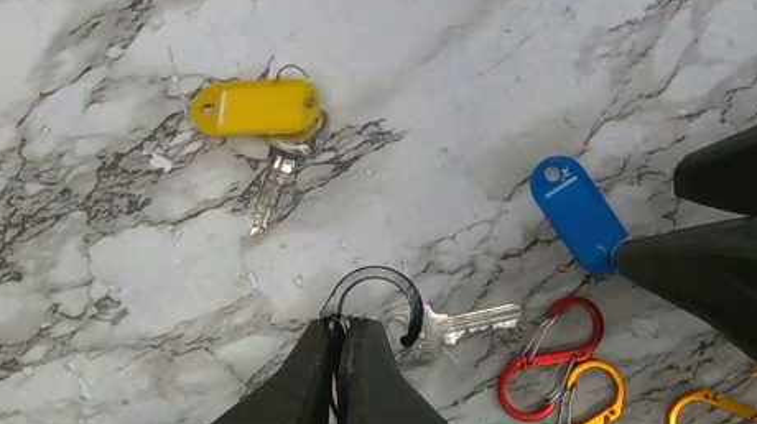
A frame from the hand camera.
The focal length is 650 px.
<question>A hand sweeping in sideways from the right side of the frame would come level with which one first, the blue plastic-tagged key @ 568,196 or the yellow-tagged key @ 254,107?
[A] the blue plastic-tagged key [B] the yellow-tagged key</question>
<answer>[A]</answer>
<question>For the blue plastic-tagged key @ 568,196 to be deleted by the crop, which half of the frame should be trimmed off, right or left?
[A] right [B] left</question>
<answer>[A]</answer>
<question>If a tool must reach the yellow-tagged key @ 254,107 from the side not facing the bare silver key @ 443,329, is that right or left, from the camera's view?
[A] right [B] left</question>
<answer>[B]</answer>
